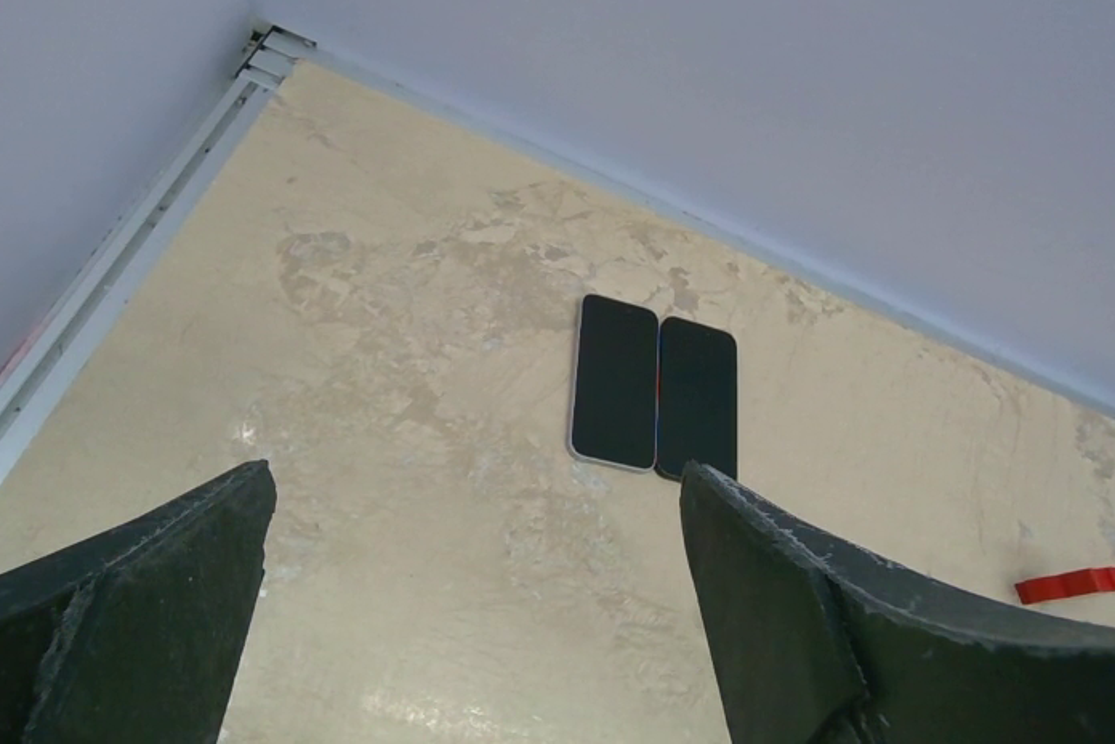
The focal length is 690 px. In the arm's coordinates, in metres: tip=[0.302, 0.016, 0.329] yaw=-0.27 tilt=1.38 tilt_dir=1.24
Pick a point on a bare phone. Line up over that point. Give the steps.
Bare phone: pixel (614, 411)
Going straight down, the gripper lands at: (345, 660)
Error right in the image ≈ 0.183 m
Error up in the image ≈ 0.186 m
Image right, in the arm's axes = (cos(yaw), sin(yaw)) = (cos(-0.27), sin(-0.27)) = (0.964, -0.267)
Image up, in the arm's axes = (-sin(yaw), cos(yaw)) = (0.267, 0.964)
Move = error right × image right + error up × image up = 0.183 × (0.964, -0.267) + 0.186 × (0.267, 0.964) = (0.226, 0.130) m
Target = tip + move = (0.302, 0.016) + (0.226, 0.130) = (0.528, 0.146) m
Distance to move = √(0.226² + 0.130²) = 0.261 m
Lined up before moving (within 0.02 m)? 0.261 ≥ 0.02, so no
